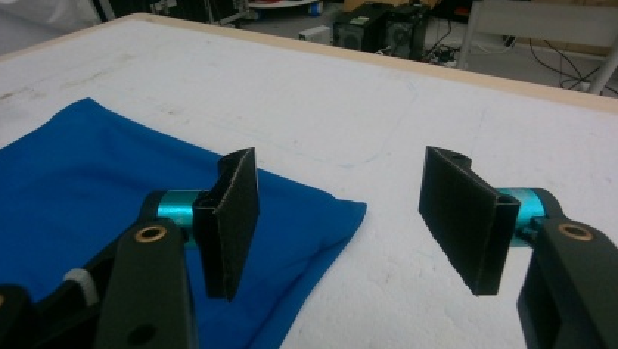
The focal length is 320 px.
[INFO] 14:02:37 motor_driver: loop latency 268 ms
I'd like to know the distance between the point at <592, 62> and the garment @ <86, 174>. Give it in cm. roughly 245.1 cm
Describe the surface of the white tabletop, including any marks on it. The white tabletop is mostly plain, with some faint scuffs and brownish smudges.
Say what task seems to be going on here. Handling or folding cloth
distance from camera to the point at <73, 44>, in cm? roughly 53.9 cm
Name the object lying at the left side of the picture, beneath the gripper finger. A piece of blue fabric
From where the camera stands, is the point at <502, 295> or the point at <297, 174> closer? the point at <502, 295>
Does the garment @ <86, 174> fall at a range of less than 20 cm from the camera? no
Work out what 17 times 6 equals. 102
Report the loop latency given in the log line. The loop latency is 268 ms.
